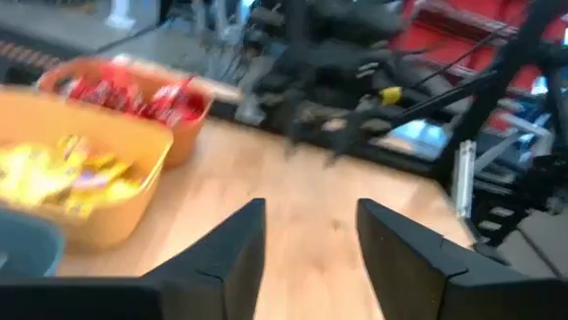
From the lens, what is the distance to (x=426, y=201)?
1.981ft

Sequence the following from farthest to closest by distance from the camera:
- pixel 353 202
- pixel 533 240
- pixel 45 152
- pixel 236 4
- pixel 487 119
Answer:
pixel 236 4
pixel 533 240
pixel 487 119
pixel 353 202
pixel 45 152

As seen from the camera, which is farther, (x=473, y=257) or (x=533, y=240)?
(x=533, y=240)

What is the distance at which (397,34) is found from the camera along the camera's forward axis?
0.402m

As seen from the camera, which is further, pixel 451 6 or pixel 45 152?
pixel 451 6

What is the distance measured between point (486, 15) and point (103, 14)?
3.807 m

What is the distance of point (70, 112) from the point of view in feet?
1.216

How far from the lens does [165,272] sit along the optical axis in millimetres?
60

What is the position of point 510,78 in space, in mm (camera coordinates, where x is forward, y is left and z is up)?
(577, -415, 149)

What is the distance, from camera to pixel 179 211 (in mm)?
393

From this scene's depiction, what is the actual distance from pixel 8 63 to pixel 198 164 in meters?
2.439

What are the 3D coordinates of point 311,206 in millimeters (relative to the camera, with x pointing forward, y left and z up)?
(482, -42, -70)

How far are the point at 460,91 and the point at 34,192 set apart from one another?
2.194ft

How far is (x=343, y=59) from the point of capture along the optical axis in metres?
0.389

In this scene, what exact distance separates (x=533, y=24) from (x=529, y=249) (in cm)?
242.2

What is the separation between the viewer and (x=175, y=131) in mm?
413

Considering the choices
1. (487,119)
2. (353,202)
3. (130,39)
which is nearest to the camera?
(353,202)

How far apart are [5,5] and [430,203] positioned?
13.105 ft

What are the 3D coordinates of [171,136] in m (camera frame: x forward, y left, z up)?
(0.379, 0.133, 0.028)

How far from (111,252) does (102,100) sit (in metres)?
0.202

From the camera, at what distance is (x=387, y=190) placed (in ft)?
1.960

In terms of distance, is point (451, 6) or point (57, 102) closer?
point (57, 102)

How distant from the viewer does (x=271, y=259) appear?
0.375 meters
